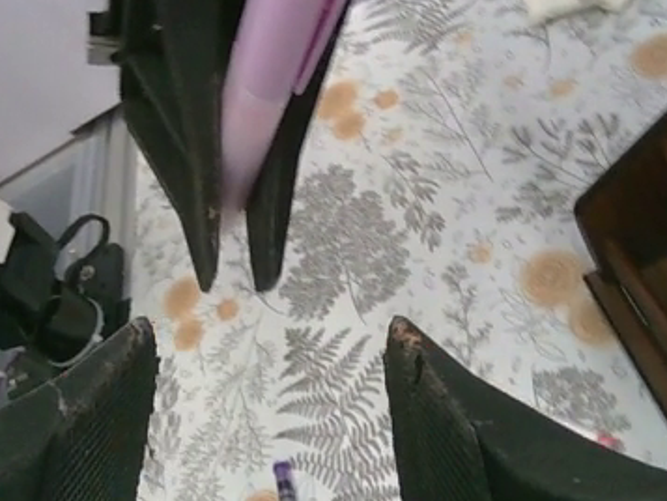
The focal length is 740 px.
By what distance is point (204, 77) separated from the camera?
200 mm

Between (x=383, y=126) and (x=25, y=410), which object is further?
(x=383, y=126)

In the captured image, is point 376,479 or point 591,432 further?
point 376,479

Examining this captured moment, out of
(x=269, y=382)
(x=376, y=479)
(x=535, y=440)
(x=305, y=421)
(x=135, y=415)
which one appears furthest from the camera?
(x=269, y=382)

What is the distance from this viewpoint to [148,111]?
0.792ft

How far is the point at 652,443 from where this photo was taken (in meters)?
0.387

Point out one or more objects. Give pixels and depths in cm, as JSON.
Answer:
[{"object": "highlighter", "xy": [273, 42], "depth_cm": 16.7}]

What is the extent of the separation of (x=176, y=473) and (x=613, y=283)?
12.50 inches

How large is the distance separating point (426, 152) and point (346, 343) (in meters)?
0.164

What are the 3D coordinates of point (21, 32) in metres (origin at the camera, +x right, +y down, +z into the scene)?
(-0.327, -0.228, 0.739)

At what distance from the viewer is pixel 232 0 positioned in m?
0.202

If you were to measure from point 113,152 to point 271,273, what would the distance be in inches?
24.73

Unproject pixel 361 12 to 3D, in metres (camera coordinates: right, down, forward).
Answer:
(0.026, -0.231, 0.710)

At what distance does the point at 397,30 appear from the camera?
2.199 ft

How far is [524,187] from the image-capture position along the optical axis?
51.0 centimetres

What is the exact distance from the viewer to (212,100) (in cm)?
20.2

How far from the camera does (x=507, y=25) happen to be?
60.4 centimetres

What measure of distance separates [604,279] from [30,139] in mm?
681
